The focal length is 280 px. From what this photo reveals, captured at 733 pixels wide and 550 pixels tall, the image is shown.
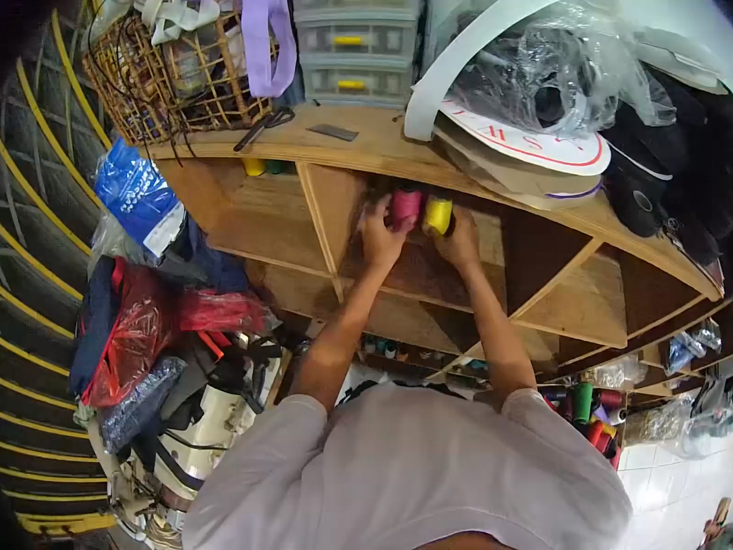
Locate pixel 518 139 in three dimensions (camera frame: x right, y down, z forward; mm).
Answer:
(116, -108, 180)

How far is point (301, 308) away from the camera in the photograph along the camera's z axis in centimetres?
85.2

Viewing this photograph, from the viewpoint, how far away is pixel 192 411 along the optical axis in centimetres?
53.1

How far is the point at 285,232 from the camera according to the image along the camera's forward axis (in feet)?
1.985

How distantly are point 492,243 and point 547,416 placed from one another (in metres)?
0.363

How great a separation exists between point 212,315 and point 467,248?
609 millimetres

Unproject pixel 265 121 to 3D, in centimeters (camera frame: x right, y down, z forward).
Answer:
(-12.1, -18.0, 28.2)

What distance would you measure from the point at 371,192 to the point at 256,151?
338mm

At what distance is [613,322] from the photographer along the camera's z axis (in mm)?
438

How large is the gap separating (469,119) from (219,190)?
0.587 meters

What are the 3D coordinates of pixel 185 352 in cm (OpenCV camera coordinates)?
(-44.1, 18.0, 56.1)

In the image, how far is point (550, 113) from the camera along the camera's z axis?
0.500ft

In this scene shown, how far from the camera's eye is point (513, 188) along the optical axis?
0.189 metres

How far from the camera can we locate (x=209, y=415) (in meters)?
0.549

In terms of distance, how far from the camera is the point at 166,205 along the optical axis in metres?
0.582

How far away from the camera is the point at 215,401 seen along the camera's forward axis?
0.572m
